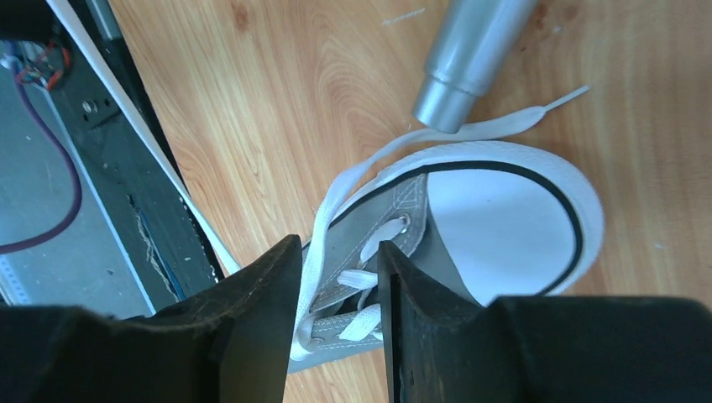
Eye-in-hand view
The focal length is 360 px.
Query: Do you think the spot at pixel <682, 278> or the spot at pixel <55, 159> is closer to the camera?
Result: the spot at pixel <682, 278>
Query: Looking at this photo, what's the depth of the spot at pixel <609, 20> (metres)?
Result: around 0.142 m
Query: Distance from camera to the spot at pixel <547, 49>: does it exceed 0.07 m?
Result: yes
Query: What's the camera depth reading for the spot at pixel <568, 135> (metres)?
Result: around 0.161 m
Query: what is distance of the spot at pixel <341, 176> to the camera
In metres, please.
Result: around 0.175 m
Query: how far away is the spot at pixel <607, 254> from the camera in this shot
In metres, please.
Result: around 0.169 m
